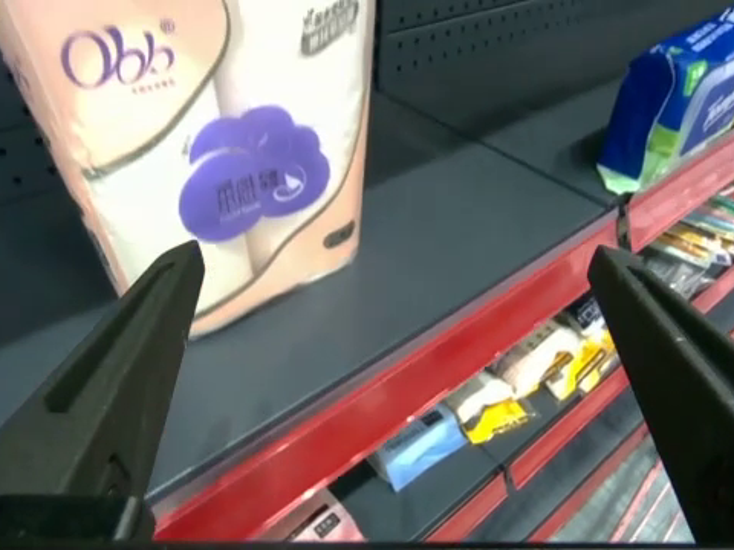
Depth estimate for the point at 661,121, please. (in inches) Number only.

14.7

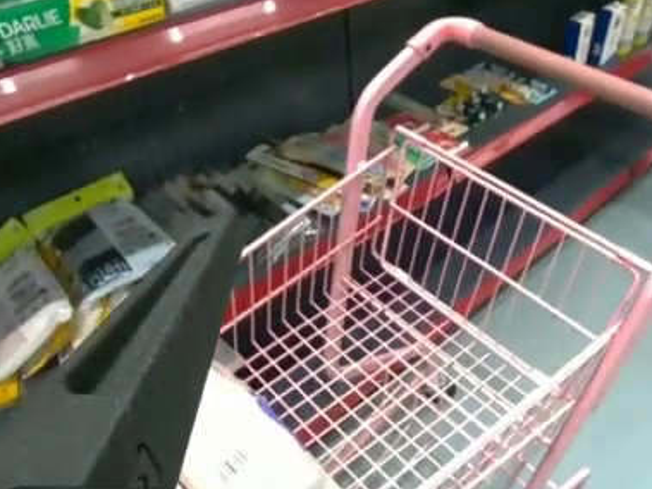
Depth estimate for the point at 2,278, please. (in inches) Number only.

35.3

